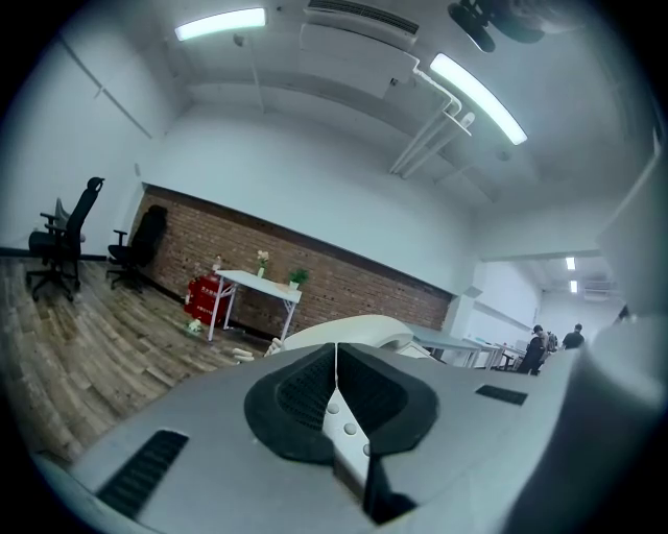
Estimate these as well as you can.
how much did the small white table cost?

can't tell from a photo

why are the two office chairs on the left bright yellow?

they're not yellow, they're black

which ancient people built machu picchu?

the inca

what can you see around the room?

office chairs, a table with plants, a red box, a brick wall, ceiling lights, people and a gripper

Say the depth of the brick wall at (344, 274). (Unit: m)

From the lens, the brick wall at (344, 274) is about 2.05 metres away.

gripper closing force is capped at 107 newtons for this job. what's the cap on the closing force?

the closing force is capped at 107 newtons.

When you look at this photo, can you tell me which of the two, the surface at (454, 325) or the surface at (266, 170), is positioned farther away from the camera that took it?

In this photo, of the surface at (454, 325) and the surface at (266, 170), the more distant one is the surface at (454, 325).

